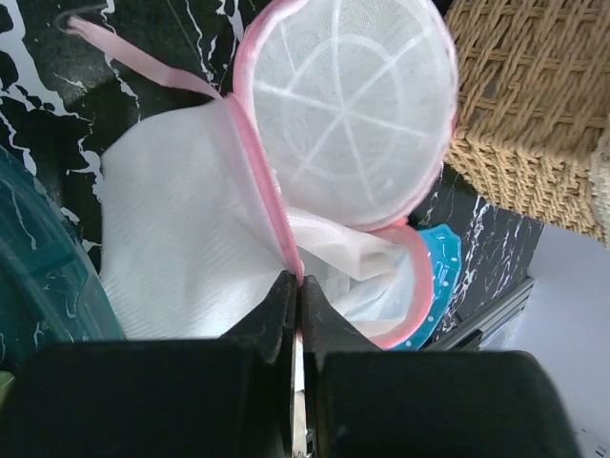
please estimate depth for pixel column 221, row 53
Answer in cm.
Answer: ~19.8 cm
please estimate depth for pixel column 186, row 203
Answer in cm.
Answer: ~17.2 cm
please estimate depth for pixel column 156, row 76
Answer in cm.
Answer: ~18.3 cm
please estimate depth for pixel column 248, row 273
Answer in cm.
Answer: ~16.1 cm
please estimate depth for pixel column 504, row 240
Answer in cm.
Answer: ~57.5 cm
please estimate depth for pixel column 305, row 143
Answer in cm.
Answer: ~23.4 cm
